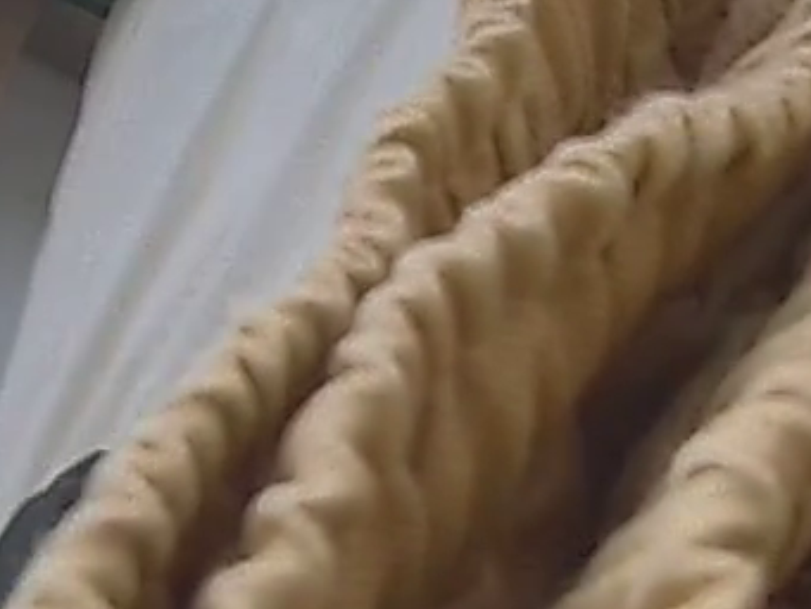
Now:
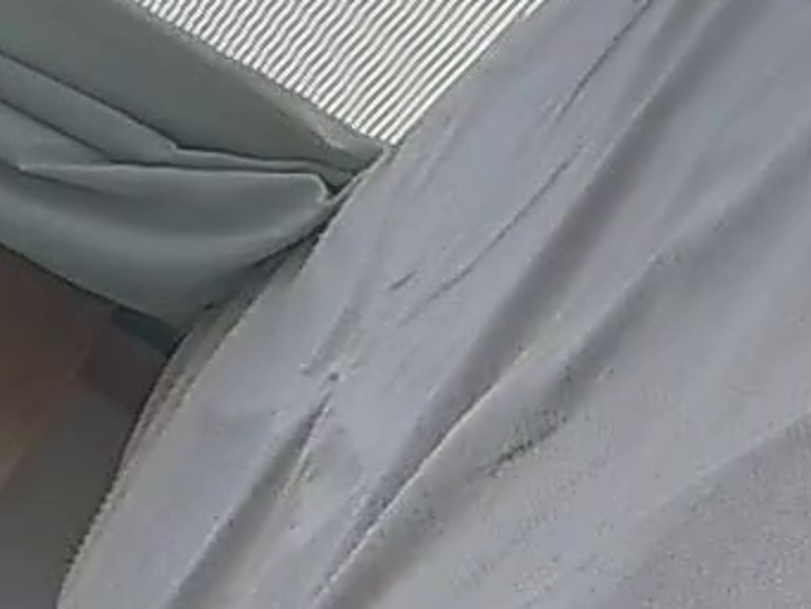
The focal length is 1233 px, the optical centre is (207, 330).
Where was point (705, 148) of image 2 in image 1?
out of view
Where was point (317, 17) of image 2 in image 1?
out of view
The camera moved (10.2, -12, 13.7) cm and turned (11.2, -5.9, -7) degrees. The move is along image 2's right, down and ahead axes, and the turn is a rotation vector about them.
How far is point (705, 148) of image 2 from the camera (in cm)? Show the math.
Same point in image 1: out of view, so can't triangulate
Depth by eye ≈ 48.9 cm
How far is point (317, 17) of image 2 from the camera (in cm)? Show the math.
Same point in image 1: out of view, so can't triangulate
Depth by eye ≈ 113.3 cm
